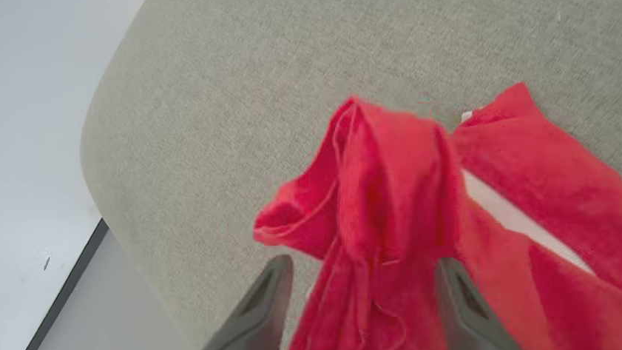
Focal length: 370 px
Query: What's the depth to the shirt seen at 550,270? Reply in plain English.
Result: The estimated depth of the shirt seen at 550,270 from the camera is 11.9 cm.
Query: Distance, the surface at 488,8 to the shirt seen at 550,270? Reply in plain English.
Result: A string stretched from the surface at 488,8 to the shirt seen at 550,270 would measure 13.4 cm.
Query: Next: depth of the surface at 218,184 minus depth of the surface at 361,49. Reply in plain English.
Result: Relative to the surface at 361,49, the surface at 218,184 is further back by 4.5 cm.
